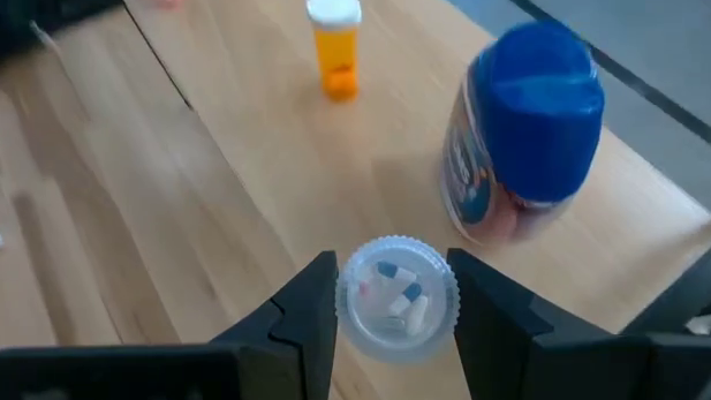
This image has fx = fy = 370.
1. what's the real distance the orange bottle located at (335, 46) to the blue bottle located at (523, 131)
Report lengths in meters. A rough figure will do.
approx. 0.11 m
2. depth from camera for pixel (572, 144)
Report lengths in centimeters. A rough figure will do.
approx. 12 cm
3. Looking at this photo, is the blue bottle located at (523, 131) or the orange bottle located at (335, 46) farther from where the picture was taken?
the orange bottle
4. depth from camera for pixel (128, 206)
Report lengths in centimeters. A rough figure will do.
approx. 37 cm
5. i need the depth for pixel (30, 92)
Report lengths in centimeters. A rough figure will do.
approx. 44 cm
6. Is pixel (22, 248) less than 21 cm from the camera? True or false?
false
